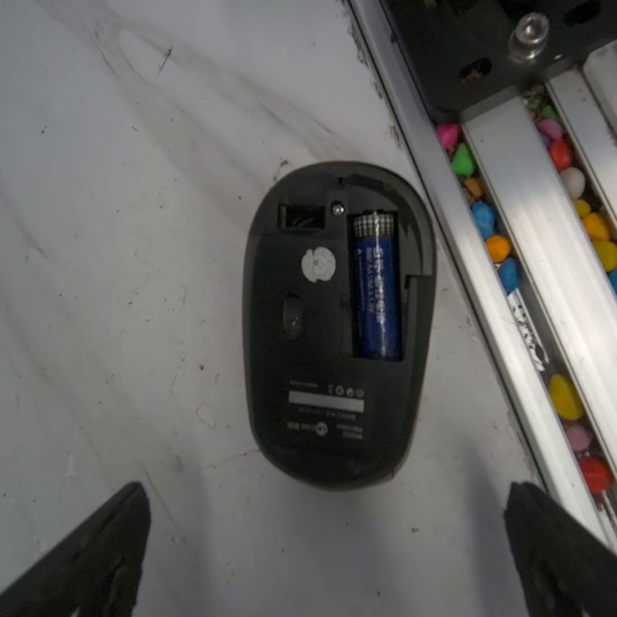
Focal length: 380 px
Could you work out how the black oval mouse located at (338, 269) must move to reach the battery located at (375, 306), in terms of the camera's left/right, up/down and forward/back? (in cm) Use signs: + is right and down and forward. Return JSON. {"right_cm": 1.1, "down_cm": 1.0, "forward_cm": -0.1}
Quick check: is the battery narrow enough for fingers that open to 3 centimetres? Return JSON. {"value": true}
